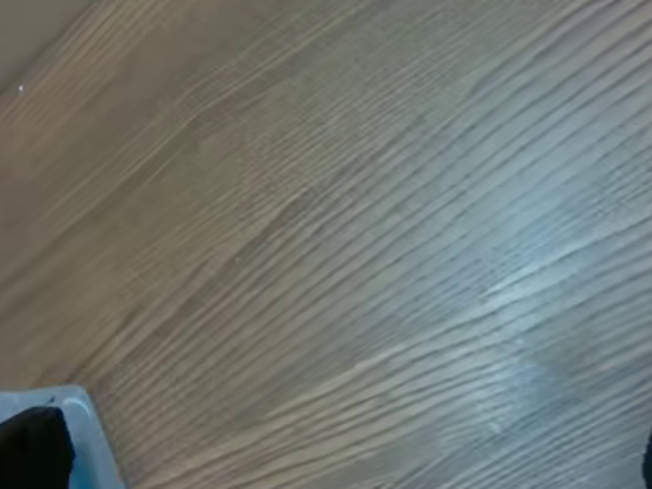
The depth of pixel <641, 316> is 0.329 m.
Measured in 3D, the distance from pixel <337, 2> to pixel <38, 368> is 0.383 m.
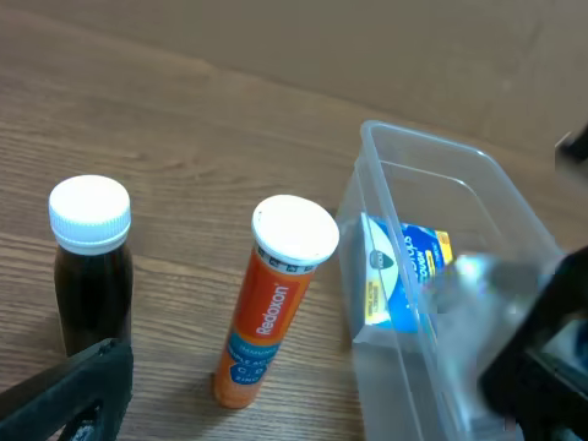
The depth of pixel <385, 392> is 0.259 m.
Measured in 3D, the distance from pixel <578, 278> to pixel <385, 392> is 0.163 m.
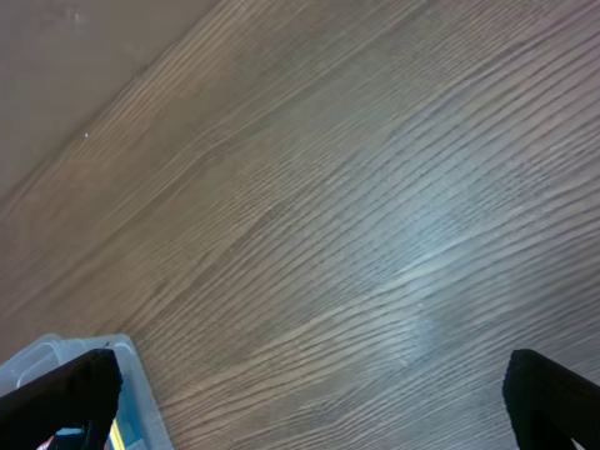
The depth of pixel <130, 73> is 0.513 m.
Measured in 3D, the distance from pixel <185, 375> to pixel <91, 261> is 0.198 m.
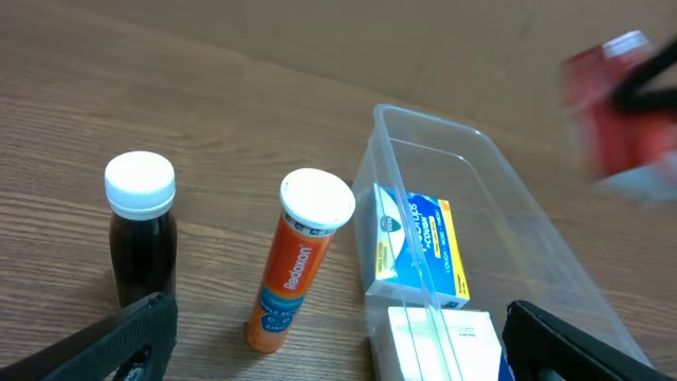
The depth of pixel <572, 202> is 0.537 m.
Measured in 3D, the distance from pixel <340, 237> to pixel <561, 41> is 0.547 m.
